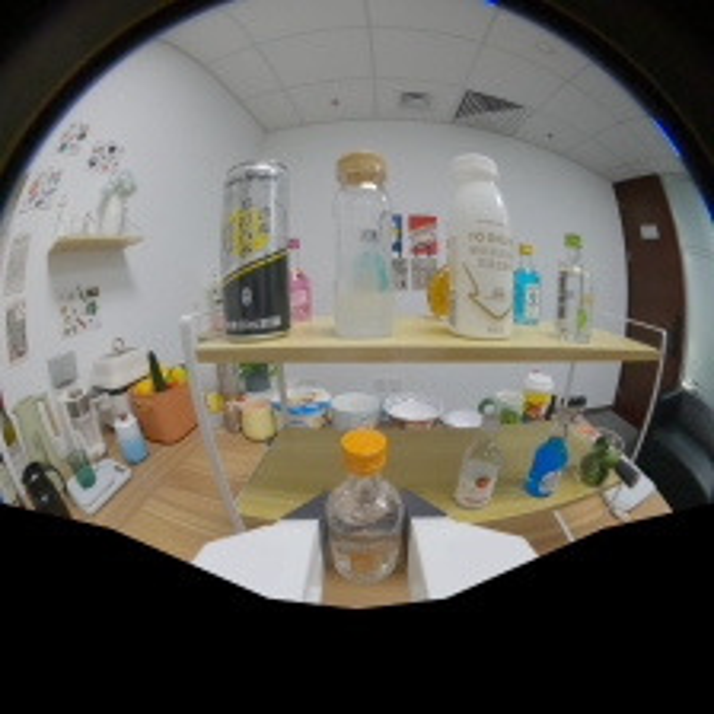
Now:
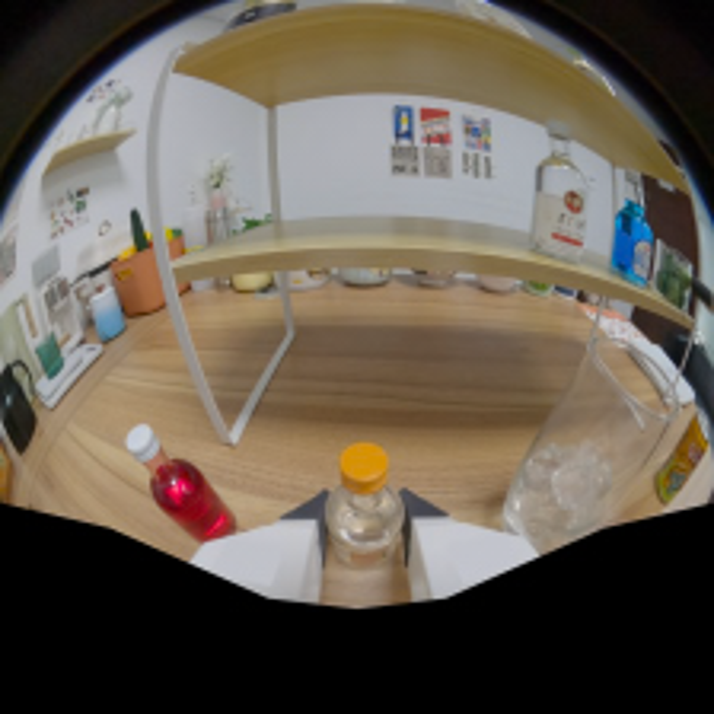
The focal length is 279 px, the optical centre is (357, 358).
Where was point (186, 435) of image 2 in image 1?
hidden
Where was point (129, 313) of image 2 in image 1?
[149, 438]
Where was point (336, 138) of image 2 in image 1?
[330, 251]
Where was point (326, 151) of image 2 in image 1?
[321, 265]
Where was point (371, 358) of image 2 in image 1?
hidden
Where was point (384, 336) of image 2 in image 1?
hidden
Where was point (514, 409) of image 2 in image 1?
hidden
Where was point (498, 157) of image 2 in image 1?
hidden
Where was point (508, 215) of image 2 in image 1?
hidden
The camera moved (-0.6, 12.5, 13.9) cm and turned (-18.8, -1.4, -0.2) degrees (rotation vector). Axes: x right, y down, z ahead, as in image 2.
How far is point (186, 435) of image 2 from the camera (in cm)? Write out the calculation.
Same point in image 1: hidden, so can't triangulate
Depth by eye ≈ 22.6 cm
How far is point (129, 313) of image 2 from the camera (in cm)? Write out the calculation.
Same point in image 1: (149, 438)
Lens distortion: too large to triangulate
Depth by eye ≈ 51.1 cm
